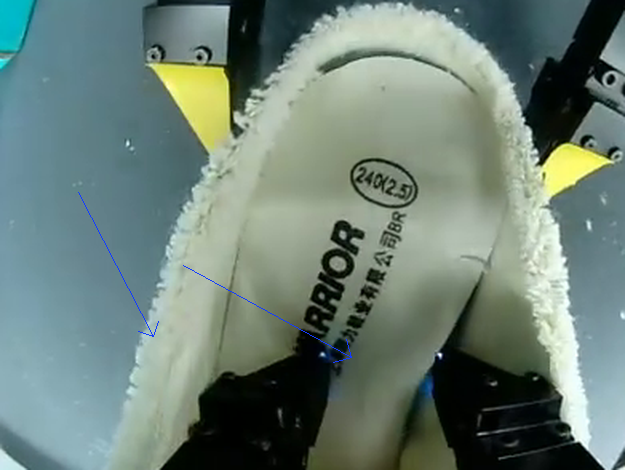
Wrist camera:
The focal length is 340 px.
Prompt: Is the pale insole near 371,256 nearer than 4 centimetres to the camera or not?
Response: no

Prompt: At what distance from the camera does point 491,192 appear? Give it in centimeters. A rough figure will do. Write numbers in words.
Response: eight centimetres

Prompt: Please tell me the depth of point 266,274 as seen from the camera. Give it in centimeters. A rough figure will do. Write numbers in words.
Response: ten centimetres

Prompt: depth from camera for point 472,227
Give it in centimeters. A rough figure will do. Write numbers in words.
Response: nine centimetres

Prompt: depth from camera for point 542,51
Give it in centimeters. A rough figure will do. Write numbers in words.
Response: nine centimetres

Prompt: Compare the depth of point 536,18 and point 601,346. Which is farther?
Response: point 601,346

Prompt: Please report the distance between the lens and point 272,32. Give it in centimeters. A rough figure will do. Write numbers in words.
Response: ten centimetres

